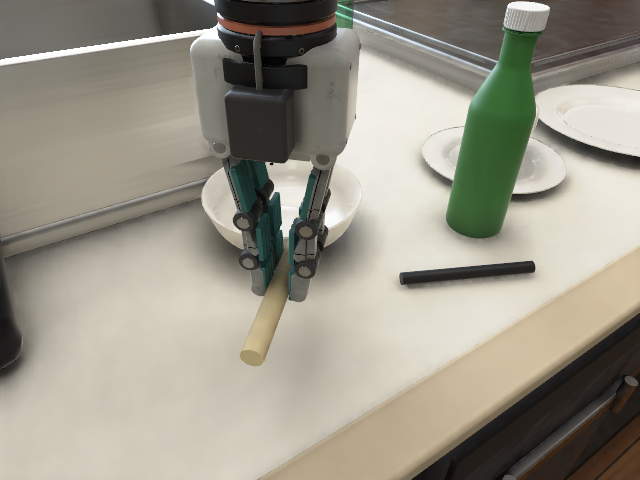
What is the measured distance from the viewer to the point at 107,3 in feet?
2.283

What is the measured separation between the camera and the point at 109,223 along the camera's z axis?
511mm

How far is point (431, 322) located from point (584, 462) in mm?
1158

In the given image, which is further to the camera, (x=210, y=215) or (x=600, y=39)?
(x=600, y=39)

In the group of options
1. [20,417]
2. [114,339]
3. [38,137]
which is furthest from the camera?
[38,137]

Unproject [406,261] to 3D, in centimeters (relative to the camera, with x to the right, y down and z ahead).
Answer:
(8.5, 2.1, 47.9)

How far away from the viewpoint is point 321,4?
0.234 metres

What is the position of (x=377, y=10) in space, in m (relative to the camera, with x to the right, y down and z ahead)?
(0.128, -0.512, 1.082)

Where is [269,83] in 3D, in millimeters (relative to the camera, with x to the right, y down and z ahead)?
(-25, -79, 245)

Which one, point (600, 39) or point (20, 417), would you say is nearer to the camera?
point (20, 417)

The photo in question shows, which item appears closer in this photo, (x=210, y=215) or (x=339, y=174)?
(x=210, y=215)

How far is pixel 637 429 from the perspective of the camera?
53.90 inches

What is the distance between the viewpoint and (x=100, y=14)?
698mm

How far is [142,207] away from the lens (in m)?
0.521

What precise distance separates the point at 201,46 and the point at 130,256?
0.285 meters

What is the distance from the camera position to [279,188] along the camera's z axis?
0.553 meters

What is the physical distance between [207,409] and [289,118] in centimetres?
21.8

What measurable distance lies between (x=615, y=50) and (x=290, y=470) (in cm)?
93.4

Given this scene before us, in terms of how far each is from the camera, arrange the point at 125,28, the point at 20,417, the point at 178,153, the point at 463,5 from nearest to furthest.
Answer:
the point at 20,417 < the point at 178,153 < the point at 125,28 < the point at 463,5

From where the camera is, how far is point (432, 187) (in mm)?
589

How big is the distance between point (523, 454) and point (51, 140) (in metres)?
0.624

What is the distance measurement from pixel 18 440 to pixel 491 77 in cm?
46.3

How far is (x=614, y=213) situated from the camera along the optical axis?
0.551m
